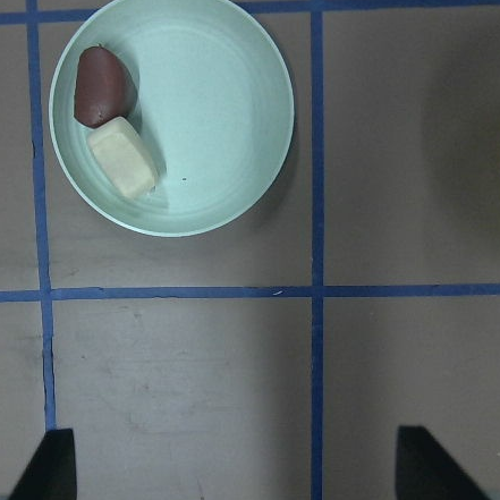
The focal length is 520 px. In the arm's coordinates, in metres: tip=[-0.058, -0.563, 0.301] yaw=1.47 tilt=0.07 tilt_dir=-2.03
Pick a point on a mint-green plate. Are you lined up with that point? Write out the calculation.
Mint-green plate: at (212, 116)
Where the gripper would land: (228, 288)
Gap right in the picture ≈ -0.013 m
Gap up in the picture ≈ 0.149 m
Picture right, in the arm's axes = (cos(yaw), sin(yaw)) = (cos(1.47), sin(1.47)) = (0.101, 0.995)
Picture up, in the arm's axes = (-sin(yaw), cos(yaw)) = (-0.995, 0.101)
Move = gap right · picture right + gap up · picture up = -0.013 · (0.101, 0.995) + 0.149 · (-0.995, 0.101) = (-0.150, 0.002) m
Goal = tip + move = (-0.058, -0.563) + (-0.150, 0.002) = (-0.208, -0.561) m
Length of the move = √((-0.150)² + 0.002²) = 0.150 m
Lined up (within 0.02 m)? 0.150 ≥ 0.02, so no
